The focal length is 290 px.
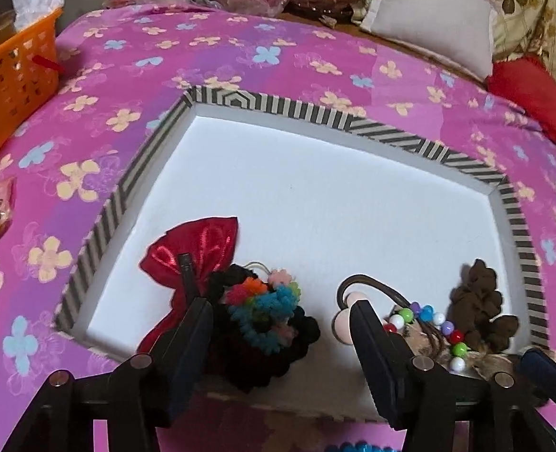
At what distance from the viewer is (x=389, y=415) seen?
0.065m

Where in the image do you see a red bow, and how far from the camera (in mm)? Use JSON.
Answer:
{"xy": [214, 244], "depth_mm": 178}

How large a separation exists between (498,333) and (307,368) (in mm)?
133

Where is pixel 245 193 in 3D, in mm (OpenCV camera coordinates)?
(-25, -25, 221)

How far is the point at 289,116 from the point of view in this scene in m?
0.250

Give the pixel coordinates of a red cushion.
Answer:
[541,101]

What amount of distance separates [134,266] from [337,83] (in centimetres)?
32.3

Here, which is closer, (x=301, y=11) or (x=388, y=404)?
(x=388, y=404)

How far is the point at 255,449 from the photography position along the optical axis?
128mm

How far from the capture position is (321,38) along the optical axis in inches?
17.46

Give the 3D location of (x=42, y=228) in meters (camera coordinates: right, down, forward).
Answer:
(-0.192, 0.000, 0.183)

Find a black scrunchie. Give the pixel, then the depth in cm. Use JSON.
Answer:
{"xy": [252, 372], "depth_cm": 13.7}

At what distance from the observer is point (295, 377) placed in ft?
0.502

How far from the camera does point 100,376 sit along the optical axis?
0.225 ft

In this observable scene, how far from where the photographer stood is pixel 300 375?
15.4 cm

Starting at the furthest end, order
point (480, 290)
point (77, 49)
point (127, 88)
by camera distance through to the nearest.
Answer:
point (77, 49)
point (127, 88)
point (480, 290)

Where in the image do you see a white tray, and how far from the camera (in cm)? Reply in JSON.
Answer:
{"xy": [332, 192], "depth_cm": 23.1}

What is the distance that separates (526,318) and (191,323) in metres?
0.251

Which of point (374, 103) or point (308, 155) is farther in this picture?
point (374, 103)

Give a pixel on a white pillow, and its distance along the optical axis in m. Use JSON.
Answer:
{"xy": [431, 30], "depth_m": 0.568}

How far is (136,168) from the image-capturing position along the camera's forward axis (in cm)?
18.6

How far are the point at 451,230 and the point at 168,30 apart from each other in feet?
1.731
